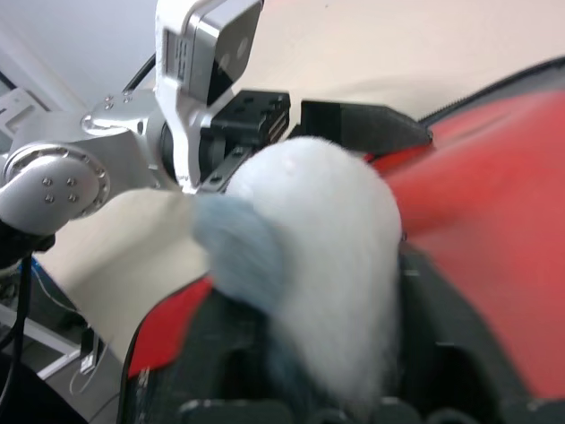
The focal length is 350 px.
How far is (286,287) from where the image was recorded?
0.209 ft

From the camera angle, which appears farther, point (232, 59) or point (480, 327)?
point (232, 59)

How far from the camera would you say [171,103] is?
0.542ft

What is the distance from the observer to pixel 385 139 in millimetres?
182

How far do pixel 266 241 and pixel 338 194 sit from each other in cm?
1.8

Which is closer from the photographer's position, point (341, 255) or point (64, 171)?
point (341, 255)

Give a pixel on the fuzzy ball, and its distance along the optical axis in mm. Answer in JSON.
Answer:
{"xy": [309, 256], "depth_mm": 65}

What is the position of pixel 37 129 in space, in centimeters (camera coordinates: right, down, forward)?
(-14.7, -4.9, 20.8)

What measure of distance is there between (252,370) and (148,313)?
16.6 cm

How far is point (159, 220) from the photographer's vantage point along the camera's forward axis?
291 mm

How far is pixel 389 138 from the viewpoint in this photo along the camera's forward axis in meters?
0.181

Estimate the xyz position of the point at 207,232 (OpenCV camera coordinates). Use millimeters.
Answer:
(-14, 4, 67)

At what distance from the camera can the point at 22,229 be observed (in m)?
0.199

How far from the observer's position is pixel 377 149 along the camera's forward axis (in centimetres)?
18.7

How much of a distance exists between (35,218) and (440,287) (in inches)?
8.55

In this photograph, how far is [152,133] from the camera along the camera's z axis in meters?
0.199

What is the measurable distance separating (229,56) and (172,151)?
69mm

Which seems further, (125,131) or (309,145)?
(125,131)
